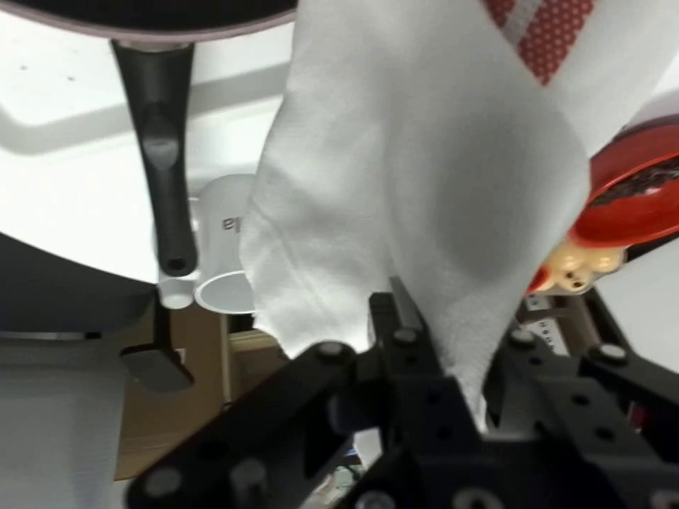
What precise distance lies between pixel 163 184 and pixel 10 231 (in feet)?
0.827

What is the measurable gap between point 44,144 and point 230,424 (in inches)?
13.94

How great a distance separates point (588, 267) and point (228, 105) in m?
0.442

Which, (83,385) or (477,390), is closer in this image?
(477,390)

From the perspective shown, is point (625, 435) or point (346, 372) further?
point (346, 372)

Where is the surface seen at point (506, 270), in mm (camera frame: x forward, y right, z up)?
(125, 40, -4)

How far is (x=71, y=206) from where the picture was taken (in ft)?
1.507

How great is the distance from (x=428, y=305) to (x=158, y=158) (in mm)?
231

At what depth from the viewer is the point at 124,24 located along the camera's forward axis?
0.791 feet

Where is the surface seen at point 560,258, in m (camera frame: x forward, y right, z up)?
(0.575, 0.244, -0.004)

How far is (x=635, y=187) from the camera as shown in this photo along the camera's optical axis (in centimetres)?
49.9

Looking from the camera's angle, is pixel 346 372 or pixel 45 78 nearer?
pixel 346 372

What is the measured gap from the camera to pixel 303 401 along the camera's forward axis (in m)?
0.101

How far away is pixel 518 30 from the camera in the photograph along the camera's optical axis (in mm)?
129

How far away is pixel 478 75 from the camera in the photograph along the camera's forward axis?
124 mm

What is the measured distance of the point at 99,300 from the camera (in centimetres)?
113.5

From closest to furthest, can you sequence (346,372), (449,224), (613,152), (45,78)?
(346,372), (449,224), (45,78), (613,152)

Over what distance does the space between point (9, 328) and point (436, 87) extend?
51.67 inches

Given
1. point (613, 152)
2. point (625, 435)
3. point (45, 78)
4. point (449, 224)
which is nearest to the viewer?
point (625, 435)

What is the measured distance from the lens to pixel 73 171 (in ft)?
1.379

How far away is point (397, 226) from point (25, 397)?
1257 millimetres

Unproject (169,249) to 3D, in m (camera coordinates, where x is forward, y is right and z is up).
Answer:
(0.378, -0.124, 0.003)

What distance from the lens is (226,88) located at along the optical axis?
351 millimetres
